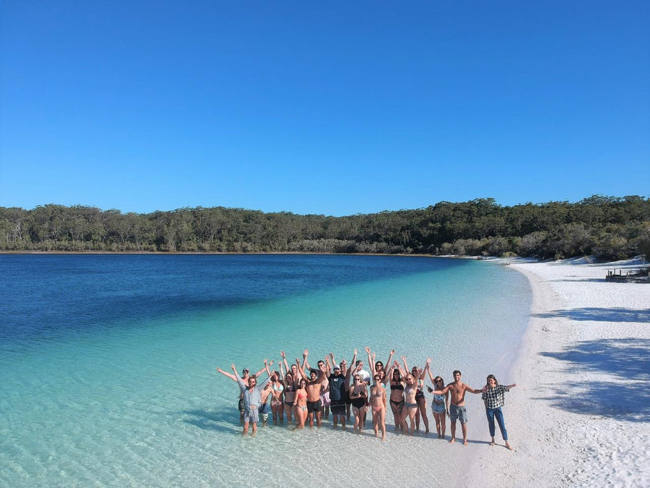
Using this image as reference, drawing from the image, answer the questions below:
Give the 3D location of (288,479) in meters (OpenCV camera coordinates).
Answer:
(-0.57, 3.70, 6.37)

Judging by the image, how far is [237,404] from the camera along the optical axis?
949 centimetres

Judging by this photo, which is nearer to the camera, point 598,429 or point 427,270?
point 598,429

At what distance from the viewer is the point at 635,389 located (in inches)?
356

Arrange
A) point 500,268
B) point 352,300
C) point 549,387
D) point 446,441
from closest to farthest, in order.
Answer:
point 446,441 < point 549,387 < point 352,300 < point 500,268

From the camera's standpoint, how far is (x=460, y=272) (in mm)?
52469

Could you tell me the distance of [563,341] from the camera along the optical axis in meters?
14.0

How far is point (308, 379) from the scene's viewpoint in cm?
816

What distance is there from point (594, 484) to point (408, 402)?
2.96 metres

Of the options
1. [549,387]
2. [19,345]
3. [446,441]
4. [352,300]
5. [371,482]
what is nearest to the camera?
[371,482]

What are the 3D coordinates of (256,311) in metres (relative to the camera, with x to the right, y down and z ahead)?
(-3.95, 3.89, 23.44)

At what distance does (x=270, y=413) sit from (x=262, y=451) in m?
1.69

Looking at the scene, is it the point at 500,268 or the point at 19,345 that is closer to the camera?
the point at 19,345

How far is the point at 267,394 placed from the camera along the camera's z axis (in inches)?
323

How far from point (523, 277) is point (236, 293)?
93.7ft

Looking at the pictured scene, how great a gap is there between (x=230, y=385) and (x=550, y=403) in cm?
766

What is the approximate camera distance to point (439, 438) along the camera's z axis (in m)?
7.51

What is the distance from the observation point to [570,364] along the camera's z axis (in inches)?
445

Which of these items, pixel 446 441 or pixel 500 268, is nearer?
pixel 446 441

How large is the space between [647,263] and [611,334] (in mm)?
32459

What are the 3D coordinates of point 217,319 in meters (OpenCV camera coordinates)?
(-5.54, 3.88, 20.78)

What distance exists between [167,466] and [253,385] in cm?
190

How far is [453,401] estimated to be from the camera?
7.29 metres
